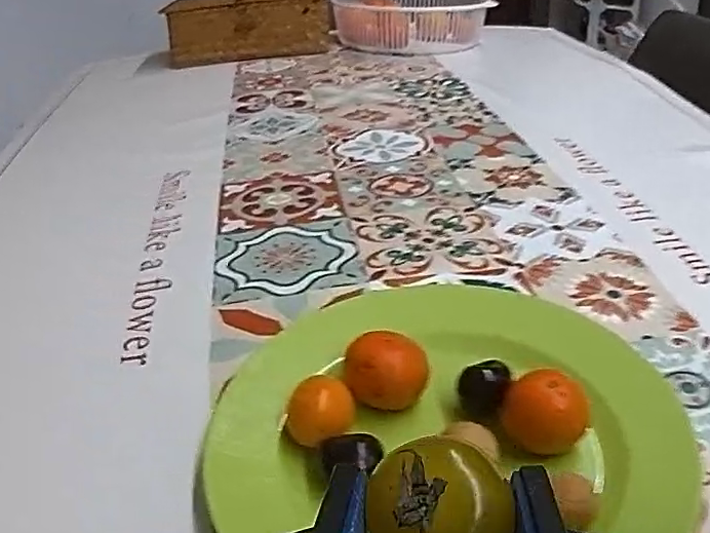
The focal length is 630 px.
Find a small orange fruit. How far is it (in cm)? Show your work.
Location: (385, 369)
Edge pixels: (343, 361), (428, 378)
Apparent span = √((428 − 343)² + (378 − 361)²) = 87 px
Actual span ≈ 4.0 cm
Depth = focal length × actual span ÷ apparent span = 630 × 4.0 ÷ 87 = 29.0 cm
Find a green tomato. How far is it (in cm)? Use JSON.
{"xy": [436, 503], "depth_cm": 10.7}
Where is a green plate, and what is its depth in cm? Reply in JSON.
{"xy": [266, 485], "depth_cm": 24.9}
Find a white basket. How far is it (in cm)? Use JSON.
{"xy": [413, 21], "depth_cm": 86.2}
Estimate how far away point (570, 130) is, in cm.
63.6
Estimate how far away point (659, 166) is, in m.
0.577
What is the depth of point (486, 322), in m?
0.340
